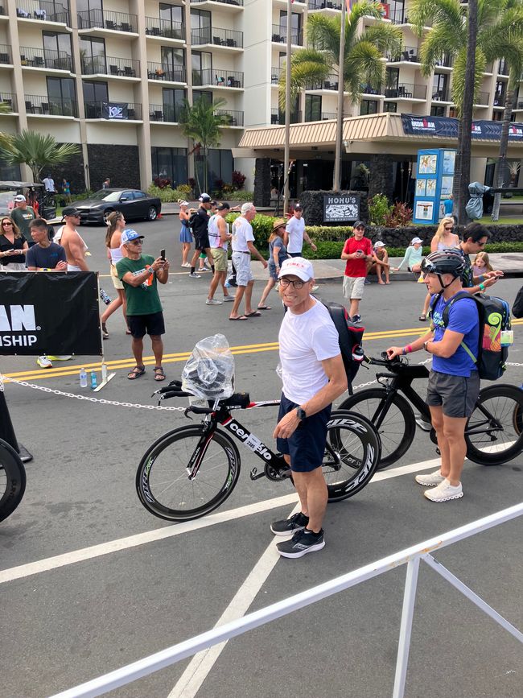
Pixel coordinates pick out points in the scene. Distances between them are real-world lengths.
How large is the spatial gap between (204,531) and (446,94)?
53812mm

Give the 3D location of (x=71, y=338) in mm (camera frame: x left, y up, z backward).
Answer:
(2396, 132, -7121)

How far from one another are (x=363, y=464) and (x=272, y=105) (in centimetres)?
4103

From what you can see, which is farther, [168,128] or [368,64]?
[168,128]

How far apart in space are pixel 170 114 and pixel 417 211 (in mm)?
25668

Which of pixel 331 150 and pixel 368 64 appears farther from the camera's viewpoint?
pixel 331 150

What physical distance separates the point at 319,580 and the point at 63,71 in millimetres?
40337

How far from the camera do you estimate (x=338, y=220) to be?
19.3 m

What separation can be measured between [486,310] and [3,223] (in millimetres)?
7915

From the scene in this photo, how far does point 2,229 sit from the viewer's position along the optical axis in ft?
30.4

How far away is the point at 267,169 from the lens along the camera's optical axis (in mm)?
35250

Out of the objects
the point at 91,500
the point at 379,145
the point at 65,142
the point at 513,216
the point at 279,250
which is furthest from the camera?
the point at 65,142

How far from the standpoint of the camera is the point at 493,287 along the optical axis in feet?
44.6

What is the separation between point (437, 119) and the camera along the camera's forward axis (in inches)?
1035

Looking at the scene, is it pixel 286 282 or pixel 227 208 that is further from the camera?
pixel 227 208

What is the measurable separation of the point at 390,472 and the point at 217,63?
43982 mm

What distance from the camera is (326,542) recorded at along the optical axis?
3.95 metres

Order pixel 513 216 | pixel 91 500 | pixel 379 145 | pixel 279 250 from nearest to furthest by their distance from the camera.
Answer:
pixel 91 500
pixel 279 250
pixel 379 145
pixel 513 216

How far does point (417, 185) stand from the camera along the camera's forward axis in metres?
22.4

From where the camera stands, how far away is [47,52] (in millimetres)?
36250

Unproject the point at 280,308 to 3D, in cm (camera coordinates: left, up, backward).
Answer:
(-37, 80, -1120)

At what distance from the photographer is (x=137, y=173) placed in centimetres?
4050

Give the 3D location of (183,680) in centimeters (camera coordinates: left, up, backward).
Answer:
(38, -164, -280)
